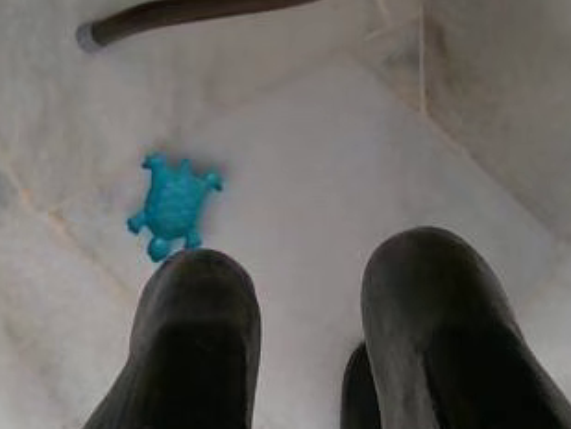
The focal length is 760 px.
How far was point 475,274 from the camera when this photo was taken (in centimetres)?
9.1

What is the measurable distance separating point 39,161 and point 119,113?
0.267 feet

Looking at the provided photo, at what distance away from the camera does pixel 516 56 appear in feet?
2.191

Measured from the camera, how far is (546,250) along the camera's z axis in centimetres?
65.6

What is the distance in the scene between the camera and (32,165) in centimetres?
66.8

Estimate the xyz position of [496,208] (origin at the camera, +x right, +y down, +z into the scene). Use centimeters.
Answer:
(17.8, -0.5, 65.9)

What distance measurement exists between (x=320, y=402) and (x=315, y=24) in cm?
32.3

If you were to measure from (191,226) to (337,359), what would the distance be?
0.168 m

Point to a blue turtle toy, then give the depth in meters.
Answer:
(172, 204), 0.659 meters

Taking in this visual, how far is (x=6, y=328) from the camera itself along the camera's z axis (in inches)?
25.82

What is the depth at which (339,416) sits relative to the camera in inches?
25.33

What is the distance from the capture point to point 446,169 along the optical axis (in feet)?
2.172

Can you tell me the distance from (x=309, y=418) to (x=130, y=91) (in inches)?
12.63

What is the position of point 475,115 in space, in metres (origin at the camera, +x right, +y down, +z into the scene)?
(0.161, -0.084, 0.665)

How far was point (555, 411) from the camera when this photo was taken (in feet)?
0.234
